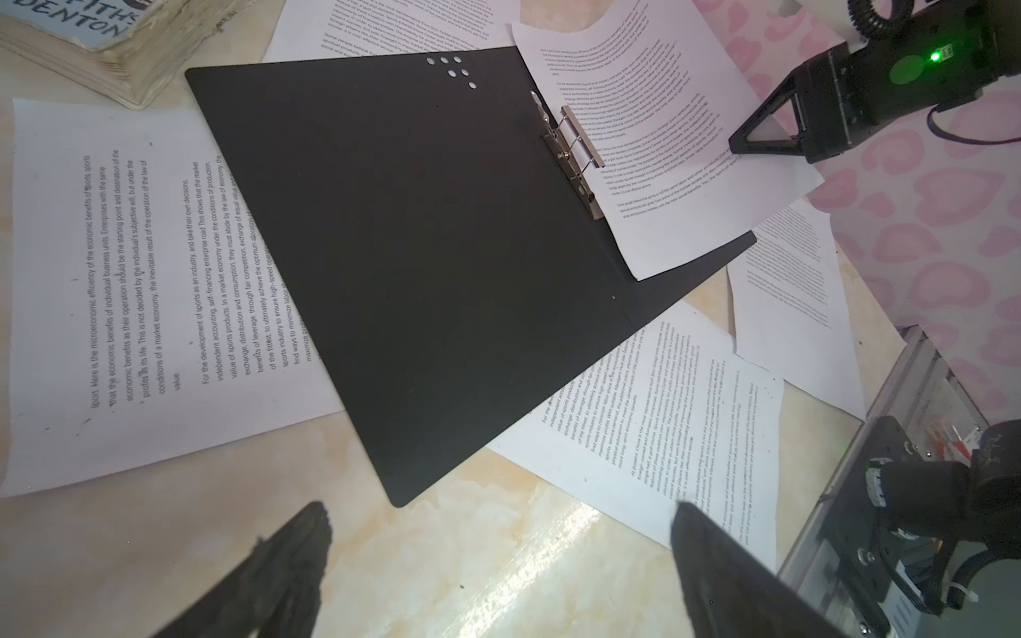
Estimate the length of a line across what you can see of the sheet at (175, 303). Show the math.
Actual span ~ 20.8 cm
Endpoints: (170, 456), (183, 110)
Apparent span = sqrt((183 - 170)**2 + (456 - 110)**2) = 346 px
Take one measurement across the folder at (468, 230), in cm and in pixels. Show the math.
Actual span ~ 31.2 cm
Endpoints: (340, 58), (576, 375)
Apparent span = sqrt((576 - 340)**2 + (375 - 58)**2) = 395 px
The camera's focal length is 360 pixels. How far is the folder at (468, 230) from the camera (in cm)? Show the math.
Distance from the camera = focal length * actual span / apparent span = 360 * 31.2 / 395 = 28.4 cm
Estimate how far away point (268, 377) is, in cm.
20.9
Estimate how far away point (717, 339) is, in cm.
36.1
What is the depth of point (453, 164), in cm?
30.6
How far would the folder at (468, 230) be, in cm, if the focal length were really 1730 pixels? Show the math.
Distance from the camera = focal length * actual span / apparent span = 1730 * 31.2 / 395 = 136.6 cm
